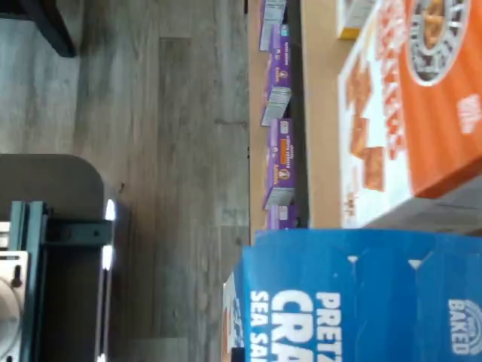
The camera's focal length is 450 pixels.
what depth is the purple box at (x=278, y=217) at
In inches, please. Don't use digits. Thirty-two inches
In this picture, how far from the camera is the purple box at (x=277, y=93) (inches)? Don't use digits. Thirty-six inches
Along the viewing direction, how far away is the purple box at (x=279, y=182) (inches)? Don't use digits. Thirty-three inches
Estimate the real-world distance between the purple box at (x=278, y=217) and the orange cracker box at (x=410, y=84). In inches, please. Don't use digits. Twenty-four inches
